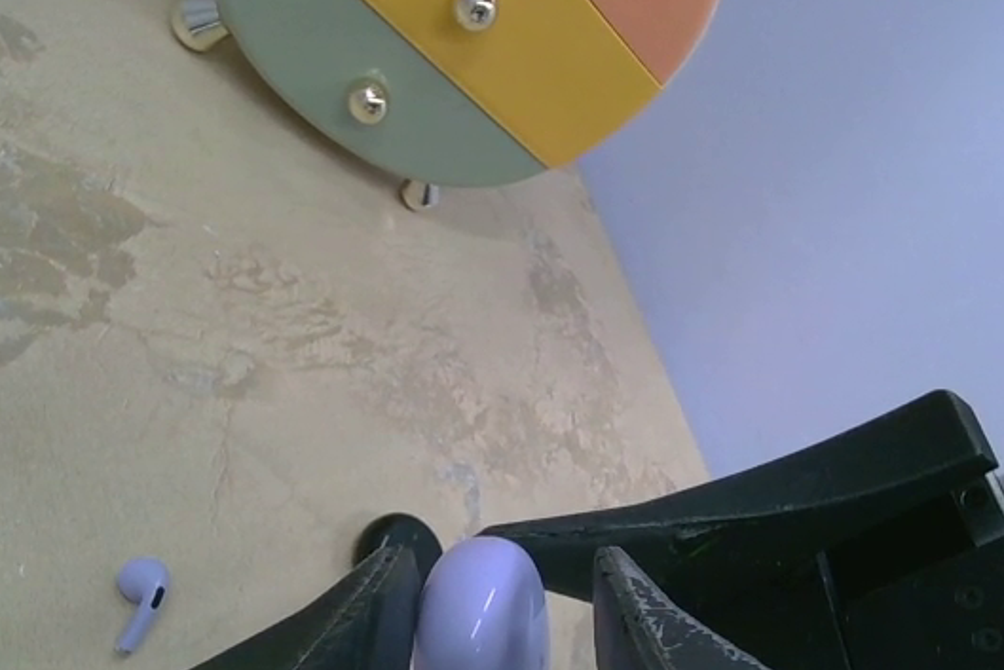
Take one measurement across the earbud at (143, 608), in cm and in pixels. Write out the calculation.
True size ≈ 2.8 cm
Edge pixels: (143, 558), (143, 638)
Apparent size = 638 − 558 = 80 px
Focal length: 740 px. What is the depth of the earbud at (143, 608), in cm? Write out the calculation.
Distance = focal length × true size ÷ apparent size = 740 × 2.8 ÷ 80 = 25.9 cm
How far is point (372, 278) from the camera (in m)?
0.431
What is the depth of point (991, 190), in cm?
58.0
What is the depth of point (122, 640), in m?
0.252
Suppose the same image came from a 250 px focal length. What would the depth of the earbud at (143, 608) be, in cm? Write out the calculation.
Distance = focal length × true size ÷ apparent size = 250 × 2.8 ÷ 80 = 8.8 cm
